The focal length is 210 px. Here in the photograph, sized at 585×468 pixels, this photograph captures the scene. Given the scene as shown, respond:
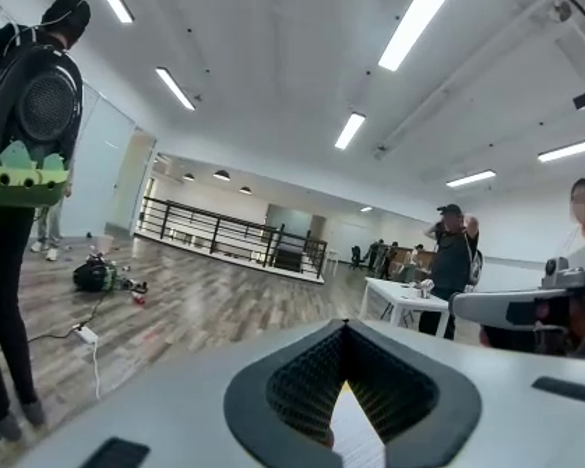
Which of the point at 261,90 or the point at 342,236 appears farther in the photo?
the point at 342,236

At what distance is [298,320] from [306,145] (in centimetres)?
395.2

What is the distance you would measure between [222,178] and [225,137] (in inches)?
49.26

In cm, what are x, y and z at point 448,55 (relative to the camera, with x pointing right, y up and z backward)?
(180.3, 224.5, -161.5)

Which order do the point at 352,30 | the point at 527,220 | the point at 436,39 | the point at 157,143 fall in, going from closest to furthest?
the point at 436,39, the point at 352,30, the point at 527,220, the point at 157,143

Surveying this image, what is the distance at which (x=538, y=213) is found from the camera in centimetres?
249.3

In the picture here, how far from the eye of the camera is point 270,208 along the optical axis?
5.839 meters

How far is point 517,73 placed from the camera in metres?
1.198

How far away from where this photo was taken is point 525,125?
1734mm

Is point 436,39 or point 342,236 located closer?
point 436,39

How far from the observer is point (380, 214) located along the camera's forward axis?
547.7 centimetres

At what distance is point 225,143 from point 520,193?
7102 millimetres

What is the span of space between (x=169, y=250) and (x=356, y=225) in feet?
15.143

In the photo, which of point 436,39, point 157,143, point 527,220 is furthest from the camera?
point 157,143

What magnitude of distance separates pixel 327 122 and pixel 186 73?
3.237m

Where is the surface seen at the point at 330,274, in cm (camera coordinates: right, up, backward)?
(102.6, -114.5, -580.3)

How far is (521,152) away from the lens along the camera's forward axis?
7.346 ft

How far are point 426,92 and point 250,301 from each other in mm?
4046

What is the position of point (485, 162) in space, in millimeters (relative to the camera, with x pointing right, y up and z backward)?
(3905, 1476, -3058)

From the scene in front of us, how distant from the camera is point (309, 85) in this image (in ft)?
10.785

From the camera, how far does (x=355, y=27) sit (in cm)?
188.1

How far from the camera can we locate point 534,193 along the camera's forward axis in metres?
2.611

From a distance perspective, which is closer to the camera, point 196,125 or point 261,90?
point 261,90
